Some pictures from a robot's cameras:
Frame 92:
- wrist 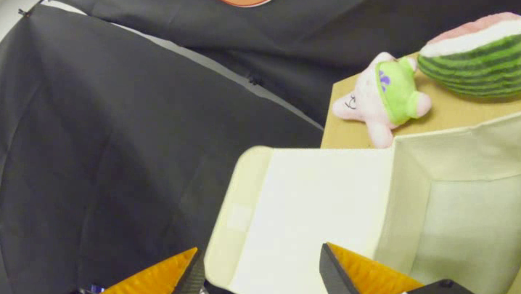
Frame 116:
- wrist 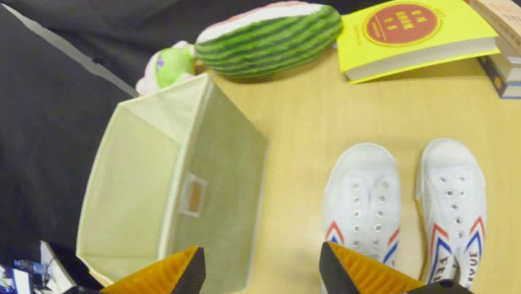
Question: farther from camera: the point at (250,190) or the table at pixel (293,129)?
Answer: the table at pixel (293,129)

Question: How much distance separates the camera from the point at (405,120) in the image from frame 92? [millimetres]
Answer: 386 millimetres

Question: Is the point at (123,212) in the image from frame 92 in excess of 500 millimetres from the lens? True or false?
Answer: true

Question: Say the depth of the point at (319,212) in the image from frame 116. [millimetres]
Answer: 291 millimetres

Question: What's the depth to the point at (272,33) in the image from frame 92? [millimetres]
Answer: 627 millimetres

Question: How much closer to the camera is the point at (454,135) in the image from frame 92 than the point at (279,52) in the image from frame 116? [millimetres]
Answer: 172 millimetres

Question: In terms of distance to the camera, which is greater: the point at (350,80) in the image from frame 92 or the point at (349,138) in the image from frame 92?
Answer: the point at (350,80) in the image from frame 92

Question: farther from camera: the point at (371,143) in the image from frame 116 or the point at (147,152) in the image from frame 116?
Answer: the point at (147,152) in the image from frame 116

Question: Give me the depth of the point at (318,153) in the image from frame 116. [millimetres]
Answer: 333 millimetres

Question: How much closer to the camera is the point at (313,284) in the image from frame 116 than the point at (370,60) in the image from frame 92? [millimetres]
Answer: 360 millimetres

